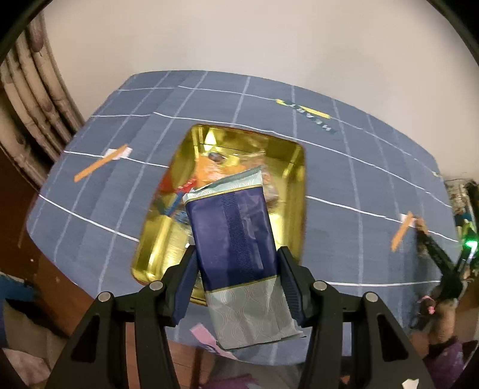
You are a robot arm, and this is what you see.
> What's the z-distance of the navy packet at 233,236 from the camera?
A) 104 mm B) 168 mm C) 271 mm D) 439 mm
A
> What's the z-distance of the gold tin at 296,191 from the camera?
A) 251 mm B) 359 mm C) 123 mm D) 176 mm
A
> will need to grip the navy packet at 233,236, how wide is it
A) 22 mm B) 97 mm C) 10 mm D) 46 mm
D
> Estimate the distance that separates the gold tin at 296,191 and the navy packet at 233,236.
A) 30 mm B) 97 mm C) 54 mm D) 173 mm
D
